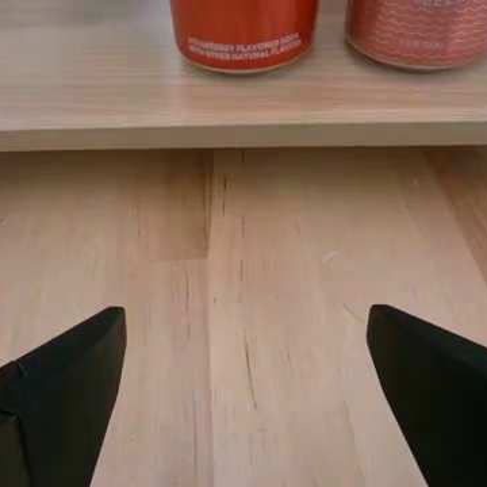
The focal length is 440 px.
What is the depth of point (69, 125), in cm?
18.8
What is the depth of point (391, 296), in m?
0.17
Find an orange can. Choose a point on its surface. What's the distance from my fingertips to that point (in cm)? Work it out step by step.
Where the fingertips would meet: pixel (252, 320), depth ≈ 10.9 cm
Orange can: pixel (244, 34), depth ≈ 17.2 cm
Forward = object depth − fingertip depth = 17.2 − 10.9 = 6.3 cm
Right of the fingertips ≈ 0.3 cm
Down from the fingertips ≈ -10.2 cm
Distance = √(forward² + right² + down²) = √(6.3² + 0.3² + (-10.2)²) = 12.0 cm
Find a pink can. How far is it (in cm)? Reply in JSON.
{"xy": [429, 34], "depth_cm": 16.8}
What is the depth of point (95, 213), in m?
0.21
